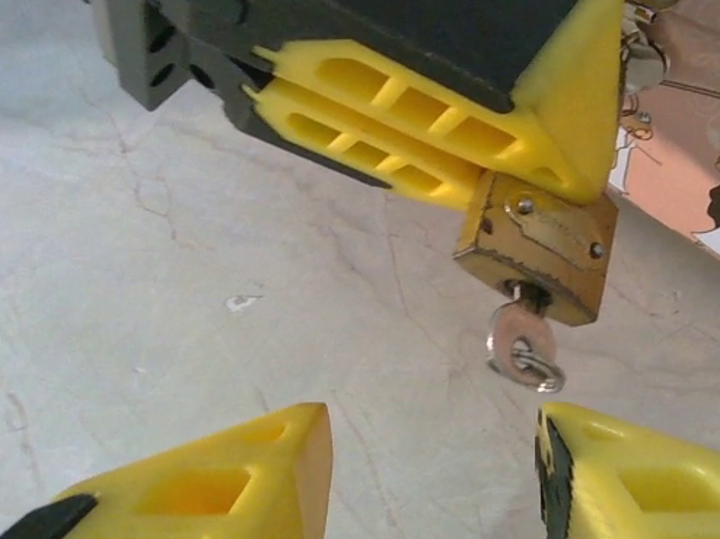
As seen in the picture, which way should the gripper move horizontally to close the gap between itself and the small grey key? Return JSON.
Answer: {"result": "right"}
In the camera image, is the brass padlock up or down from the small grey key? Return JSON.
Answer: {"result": "up"}
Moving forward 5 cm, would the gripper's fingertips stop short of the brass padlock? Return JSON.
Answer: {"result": false}
